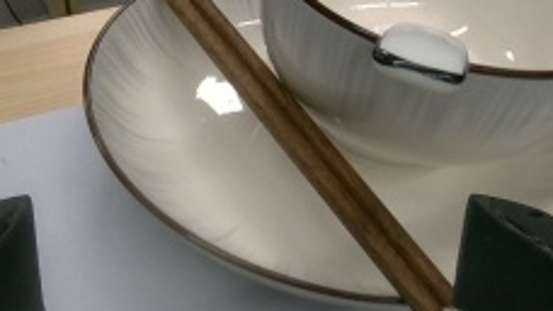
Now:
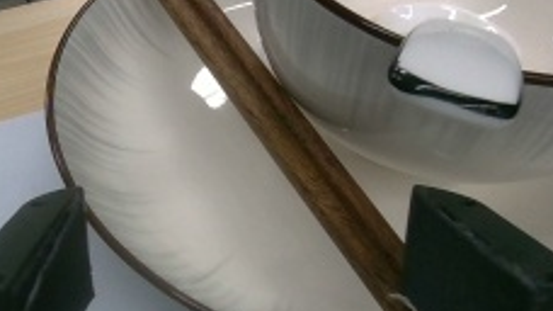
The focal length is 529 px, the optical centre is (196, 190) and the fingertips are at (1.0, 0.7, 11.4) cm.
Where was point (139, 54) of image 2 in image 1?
[155, 61]
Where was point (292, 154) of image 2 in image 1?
[292, 137]
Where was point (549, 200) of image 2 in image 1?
[505, 186]
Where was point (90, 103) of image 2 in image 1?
[118, 99]
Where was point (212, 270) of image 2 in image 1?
[226, 234]
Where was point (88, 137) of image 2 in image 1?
[119, 127]
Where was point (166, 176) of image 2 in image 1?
[182, 161]
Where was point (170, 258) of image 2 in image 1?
[193, 223]
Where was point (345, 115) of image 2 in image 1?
[337, 106]
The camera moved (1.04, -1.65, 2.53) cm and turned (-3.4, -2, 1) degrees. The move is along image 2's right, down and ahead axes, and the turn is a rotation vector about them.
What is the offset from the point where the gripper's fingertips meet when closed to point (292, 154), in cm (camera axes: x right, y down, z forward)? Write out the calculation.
In image 1: (292, 137)
Lens distortion: small
Without the rotation = (292, 137) rotated by (3.4, 2, -1) degrees = (311, 103)
Parallax in y = 103 - 154 = -51 px
Pixels from centre = 103 - 190 = -87 px
Depth = (focal length * move down - pixels from centre * move ahead) / parallax = (529 * (-1.65) - (-87) * 2.53) / (-51) = (-872.85 - (-220.11)) / (-51) = -652.74 / (-51) = 12.8 cm
Right of the camera = (x - centre x) * depth / focal length = (292 - 196) * 12.8 / 529 = 2.3 cm
Down from the camera = (y - centre y) * depth / focal length = (154 - 190) * 12.8 / 529 = -0.9 cm
From the fingertips = (right, down, depth) - fingertips = (2.3, -0.9, 12.8) - (1.0, 0.7, 11.4) = (1.3, -1.6, 1.4) cm
Would the fingertips close on that exact spot? no
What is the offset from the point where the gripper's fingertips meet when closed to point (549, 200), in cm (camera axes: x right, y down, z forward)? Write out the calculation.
In image 1: (505, 186)
Lens distortion: small
Without the rotation = (505, 186) rotated by (3.4, 2, -1) degrees = (531, 148)
Parallax in y = 148 - 200 = -52 px
Pixels from centre = 148 - 190 = -42 px
Depth = (focal length * move down - pixels from centre * move ahead) / parallax = (529 * (-1.65) - (-42) * 2.53) / (-52) = (-872.85 - (-106.26)) / (-52) = -766.59 / (-52) = 14.7 cm
Right of the camera = (x - centre x) * depth / focal length = (549 - 196) * 14.7 / 529 = 9.8 cm
Down from the camera = (y - centre y) * depth / focal length = (200 - 190) * 14.7 / 529 = 0.3 cm
From the fingertips = (right, down, depth) - fingertips = (9.8, 0.3, 14.7) - (1.0, 0.7, 11.4) = (8.8, -0.4, 3.3) cm
Would the fingertips close on that exact spot? no
